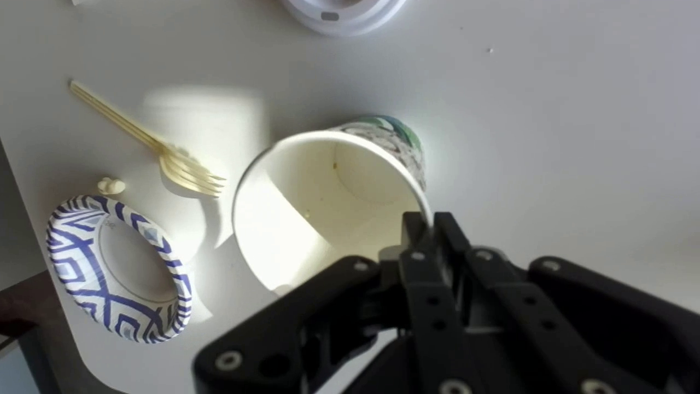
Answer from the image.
Question: What is the depth separation between the pale fork at (153, 143) and pixel (228, 305), the farther of the two?
Answer: Pixel (228, 305) is farther by 5.5 cm.

Question: In terms of depth, which comes first from the camera: the white lid at (350, 23) or pixel (138, 362)?
Answer: The white lid at (350, 23) is closer to the camera.

Question: Estimate how far from the lens pixel (238, 19) is.
Answer: That's 26.4 cm.

